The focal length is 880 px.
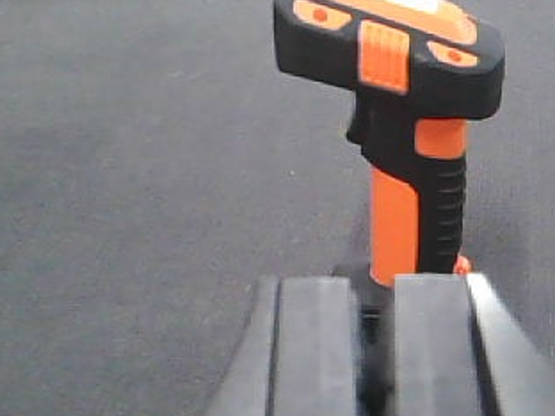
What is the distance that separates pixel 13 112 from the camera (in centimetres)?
69.5

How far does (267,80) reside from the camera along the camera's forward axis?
0.715 meters

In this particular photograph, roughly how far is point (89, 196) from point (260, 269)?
0.142 m

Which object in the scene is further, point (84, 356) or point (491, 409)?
point (84, 356)

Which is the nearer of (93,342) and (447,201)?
(447,201)

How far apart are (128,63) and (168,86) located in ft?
0.199

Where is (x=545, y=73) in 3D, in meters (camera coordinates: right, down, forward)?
(0.220, -0.109, 0.700)

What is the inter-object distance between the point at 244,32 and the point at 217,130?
18.3 centimetres

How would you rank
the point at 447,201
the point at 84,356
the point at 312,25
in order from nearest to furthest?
the point at 312,25 → the point at 447,201 → the point at 84,356

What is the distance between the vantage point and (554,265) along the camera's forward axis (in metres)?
0.494

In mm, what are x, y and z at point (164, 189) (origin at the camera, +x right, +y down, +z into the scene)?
(-73, -13, 587)

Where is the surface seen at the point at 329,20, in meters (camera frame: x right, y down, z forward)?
(0.021, -0.077, 0.358)

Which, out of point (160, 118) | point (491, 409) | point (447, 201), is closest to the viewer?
point (491, 409)

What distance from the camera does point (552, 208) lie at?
0.540m

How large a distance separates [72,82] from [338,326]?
66.7 centimetres

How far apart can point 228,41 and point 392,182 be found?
16.37 inches

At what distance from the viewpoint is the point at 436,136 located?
389 millimetres

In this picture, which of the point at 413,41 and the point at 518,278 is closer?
the point at 413,41

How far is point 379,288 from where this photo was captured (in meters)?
0.450

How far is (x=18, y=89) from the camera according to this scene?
72.7cm

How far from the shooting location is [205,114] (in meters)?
0.675

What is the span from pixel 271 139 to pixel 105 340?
0.216 metres

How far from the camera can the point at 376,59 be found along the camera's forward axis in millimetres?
357
